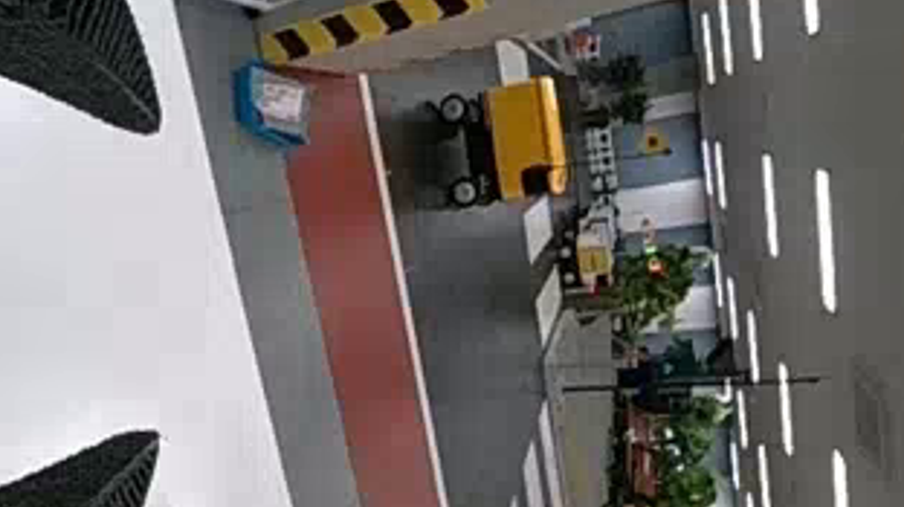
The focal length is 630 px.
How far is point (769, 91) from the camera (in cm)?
700.3
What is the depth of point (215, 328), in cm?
56.8
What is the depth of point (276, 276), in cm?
213.4
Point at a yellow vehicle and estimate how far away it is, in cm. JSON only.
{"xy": [508, 120], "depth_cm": 393.6}
